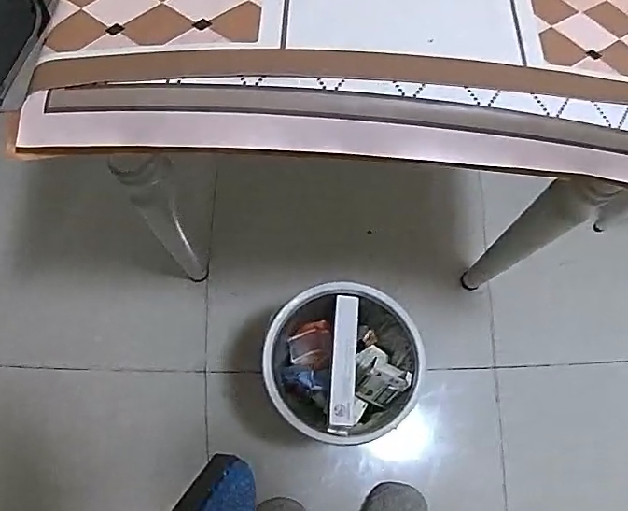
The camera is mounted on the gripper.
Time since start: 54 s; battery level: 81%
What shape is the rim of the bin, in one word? Round
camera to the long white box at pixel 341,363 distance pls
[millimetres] Around 852mm.
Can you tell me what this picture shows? It looks down at a patterned-topped table on a tiled floor, with a round bin full of discarded packaging in front of it.
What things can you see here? A table, a bin holding boxes and wrappers, a tiled floor, and the tips of someone's feet or footwear.
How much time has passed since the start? 54 seconds
